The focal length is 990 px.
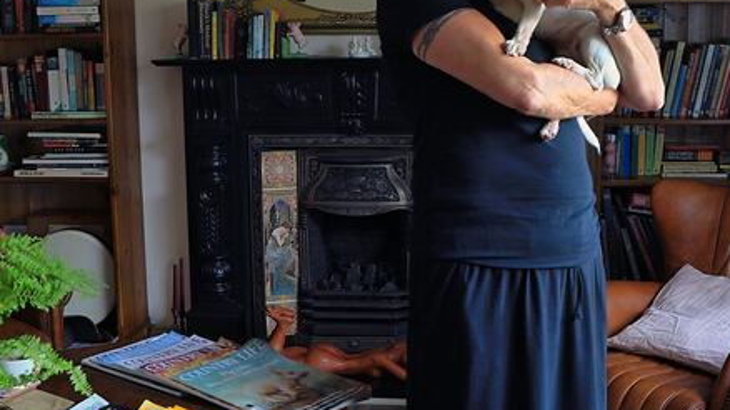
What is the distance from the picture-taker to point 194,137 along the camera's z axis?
3721 mm

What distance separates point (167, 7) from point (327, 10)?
64 centimetres

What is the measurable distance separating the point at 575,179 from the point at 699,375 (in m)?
1.50

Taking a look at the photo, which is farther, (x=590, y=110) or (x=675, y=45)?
(x=675, y=45)

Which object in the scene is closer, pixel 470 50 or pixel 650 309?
pixel 470 50

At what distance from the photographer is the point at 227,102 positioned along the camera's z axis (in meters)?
3.68

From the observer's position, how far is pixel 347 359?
12.0ft

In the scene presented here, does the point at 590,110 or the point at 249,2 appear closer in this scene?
the point at 590,110

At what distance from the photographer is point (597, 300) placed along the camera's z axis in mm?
1459

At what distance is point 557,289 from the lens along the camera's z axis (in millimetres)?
1405

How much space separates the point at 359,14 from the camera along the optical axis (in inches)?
148

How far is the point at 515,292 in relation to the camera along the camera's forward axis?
1.38m

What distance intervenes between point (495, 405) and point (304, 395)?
44 cm

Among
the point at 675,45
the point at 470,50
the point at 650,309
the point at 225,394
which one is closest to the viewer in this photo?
the point at 470,50

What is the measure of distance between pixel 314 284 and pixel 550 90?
2625 mm

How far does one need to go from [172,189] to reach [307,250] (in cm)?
63

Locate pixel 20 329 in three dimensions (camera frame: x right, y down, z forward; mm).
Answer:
(-1030, 374, 2891)

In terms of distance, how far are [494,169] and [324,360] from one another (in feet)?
7.64

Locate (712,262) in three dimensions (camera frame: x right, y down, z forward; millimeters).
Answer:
(1050, 172, 3136)

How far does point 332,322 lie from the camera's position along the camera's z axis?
12.7 feet

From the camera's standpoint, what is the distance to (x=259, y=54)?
12.0ft

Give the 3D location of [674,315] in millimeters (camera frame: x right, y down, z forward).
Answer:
(871, 312, 2920)

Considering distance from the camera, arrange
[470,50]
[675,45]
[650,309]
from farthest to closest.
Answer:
[675,45], [650,309], [470,50]
